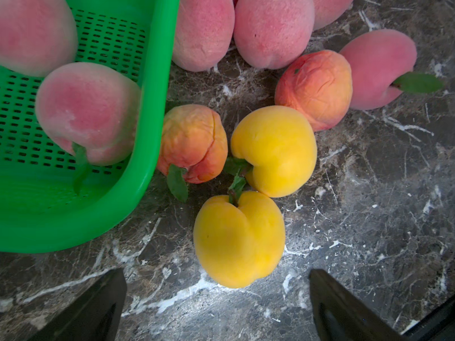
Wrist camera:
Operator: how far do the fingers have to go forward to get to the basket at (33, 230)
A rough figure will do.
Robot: Estimated 2 cm.
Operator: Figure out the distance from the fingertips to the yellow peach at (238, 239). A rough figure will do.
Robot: The fingertips are 5 cm from the yellow peach at (238, 239).
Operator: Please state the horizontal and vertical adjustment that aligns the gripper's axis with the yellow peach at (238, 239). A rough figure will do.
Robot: The sideways and vertical offset from the gripper's axis to the yellow peach at (238, 239) is 2 cm right and 2 cm down.
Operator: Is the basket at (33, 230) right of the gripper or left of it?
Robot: Hmm, left.
